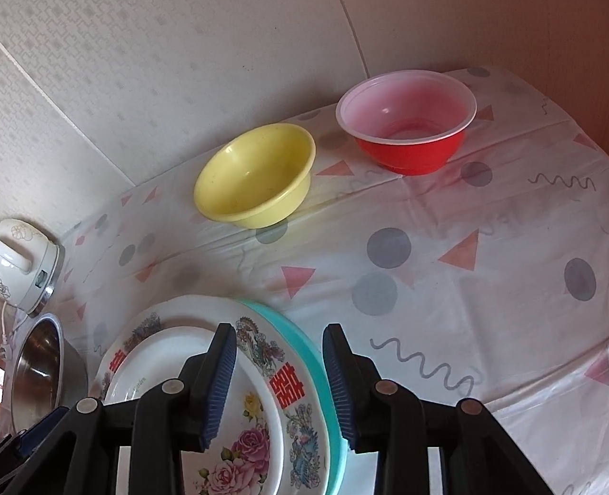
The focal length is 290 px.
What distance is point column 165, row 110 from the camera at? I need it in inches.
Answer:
13.0 in
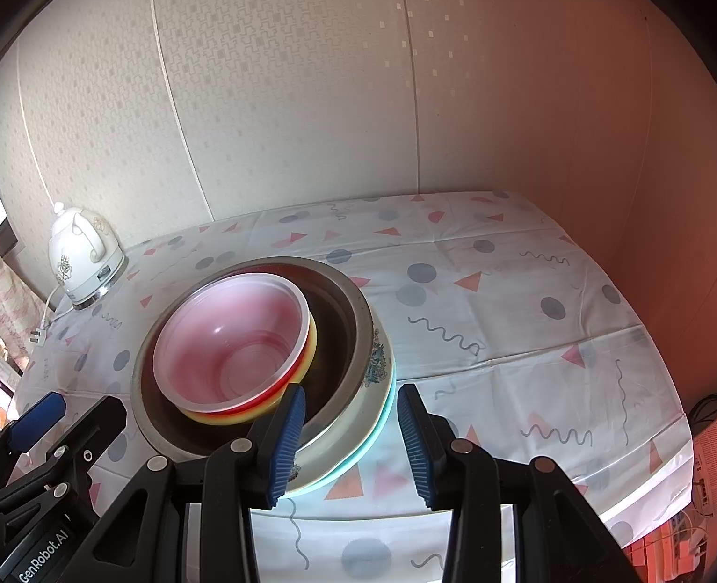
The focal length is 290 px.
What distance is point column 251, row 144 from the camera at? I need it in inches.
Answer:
16.3 in
